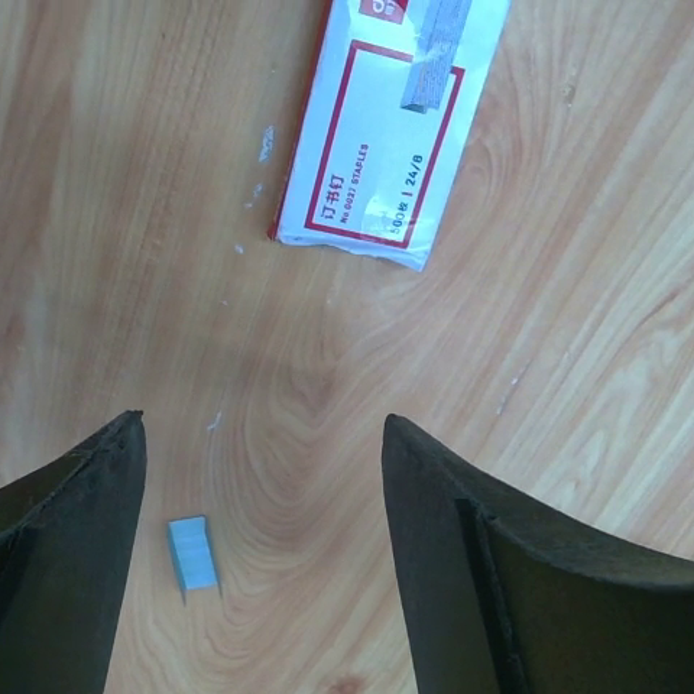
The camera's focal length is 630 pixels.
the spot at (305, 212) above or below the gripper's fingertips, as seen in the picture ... above
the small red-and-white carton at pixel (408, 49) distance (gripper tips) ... 9.1 cm
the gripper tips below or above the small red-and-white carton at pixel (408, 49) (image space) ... below
